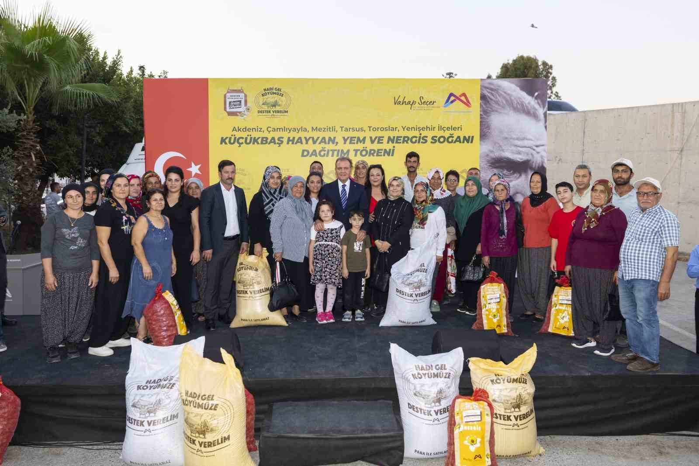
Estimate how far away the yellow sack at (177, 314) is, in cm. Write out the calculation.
Edge pixels: (166, 290), (184, 335)
True size ≈ 34.6 cm
Apparent size = √((184 - 166)² + (335 - 290)²) = 48 px
Focal length ≈ 480 px
Distance from the camera = focal length · true size / apparent size = 480 · 34.6 / 48 = 346.0 cm
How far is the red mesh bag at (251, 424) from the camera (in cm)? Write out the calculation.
Edge pixels: (247, 389), (250, 452)
True size ≈ 35.8 cm
Apparent size = √((250 - 247)² + (452 - 389)²) = 63 px
Distance from the camera = focal length · true size / apparent size = 480 · 35.8 / 63 = 272.8 cm
